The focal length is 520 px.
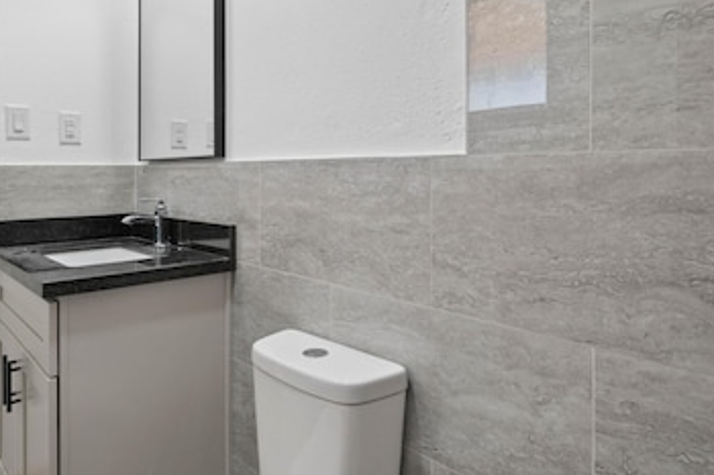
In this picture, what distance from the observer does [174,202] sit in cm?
184

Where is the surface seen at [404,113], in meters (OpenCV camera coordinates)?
(0.10, -0.27, 1.11)

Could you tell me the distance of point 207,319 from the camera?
154 centimetres

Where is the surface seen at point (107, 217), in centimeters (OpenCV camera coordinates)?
(-102, -9, 204)

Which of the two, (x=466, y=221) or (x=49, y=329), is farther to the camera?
(x=49, y=329)

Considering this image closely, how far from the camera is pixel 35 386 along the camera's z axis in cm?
138

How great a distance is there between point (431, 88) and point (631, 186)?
1.40 feet

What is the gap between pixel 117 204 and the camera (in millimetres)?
2077

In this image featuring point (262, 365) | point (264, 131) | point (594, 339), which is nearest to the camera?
point (594, 339)

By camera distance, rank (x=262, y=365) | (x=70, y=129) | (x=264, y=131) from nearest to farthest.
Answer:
(x=262, y=365) → (x=264, y=131) → (x=70, y=129)

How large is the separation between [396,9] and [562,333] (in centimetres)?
72

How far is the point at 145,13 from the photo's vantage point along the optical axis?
6.27 feet

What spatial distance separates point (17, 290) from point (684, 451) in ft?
5.37

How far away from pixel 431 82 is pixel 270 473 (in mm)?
904

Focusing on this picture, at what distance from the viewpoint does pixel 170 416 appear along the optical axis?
1.48 m

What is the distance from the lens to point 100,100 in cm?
200

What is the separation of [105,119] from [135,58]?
28 centimetres

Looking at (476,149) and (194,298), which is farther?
(194,298)

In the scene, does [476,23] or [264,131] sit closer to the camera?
[476,23]

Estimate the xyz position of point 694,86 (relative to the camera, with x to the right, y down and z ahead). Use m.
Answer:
(0.46, -0.21, 0.74)

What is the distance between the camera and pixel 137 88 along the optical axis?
2021 millimetres

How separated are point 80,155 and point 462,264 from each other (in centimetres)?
165

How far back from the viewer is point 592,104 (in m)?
0.83
